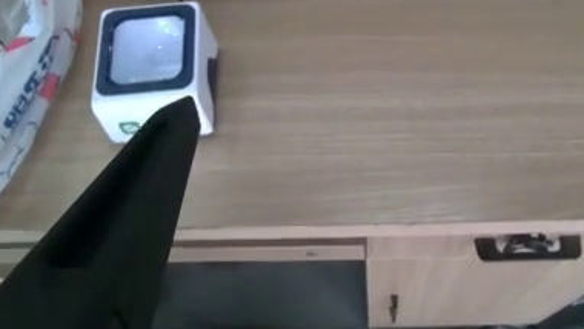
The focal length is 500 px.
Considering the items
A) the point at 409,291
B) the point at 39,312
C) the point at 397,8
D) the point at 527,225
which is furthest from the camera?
the point at 409,291

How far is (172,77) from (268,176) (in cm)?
11.9

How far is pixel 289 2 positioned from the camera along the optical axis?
1.800 feet

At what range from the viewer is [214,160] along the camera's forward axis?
0.467m

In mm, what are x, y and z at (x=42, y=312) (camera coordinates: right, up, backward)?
(-34, -20, -74)

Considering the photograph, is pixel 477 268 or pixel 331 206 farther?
pixel 477 268

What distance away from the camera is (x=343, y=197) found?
437mm

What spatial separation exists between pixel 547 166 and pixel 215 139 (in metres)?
0.306

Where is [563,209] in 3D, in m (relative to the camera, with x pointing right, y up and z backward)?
(0.235, -0.040, -0.411)

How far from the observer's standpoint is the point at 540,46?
1.590 feet

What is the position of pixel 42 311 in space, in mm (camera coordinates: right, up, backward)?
(-34, -20, -74)

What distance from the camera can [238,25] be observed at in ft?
1.777

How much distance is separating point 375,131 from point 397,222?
9.0 centimetres

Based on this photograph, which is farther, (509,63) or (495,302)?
(495,302)

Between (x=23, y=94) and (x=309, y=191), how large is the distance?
0.266 metres

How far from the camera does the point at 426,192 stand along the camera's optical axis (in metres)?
0.431

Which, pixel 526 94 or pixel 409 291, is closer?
pixel 526 94

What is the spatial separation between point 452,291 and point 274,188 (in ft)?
1.227

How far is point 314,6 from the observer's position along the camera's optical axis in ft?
1.775

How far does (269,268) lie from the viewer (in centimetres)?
109.7

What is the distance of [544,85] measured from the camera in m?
0.464

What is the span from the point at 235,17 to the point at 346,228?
0.266m

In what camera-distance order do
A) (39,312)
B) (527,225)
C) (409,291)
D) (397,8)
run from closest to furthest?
(39,312)
(527,225)
(397,8)
(409,291)
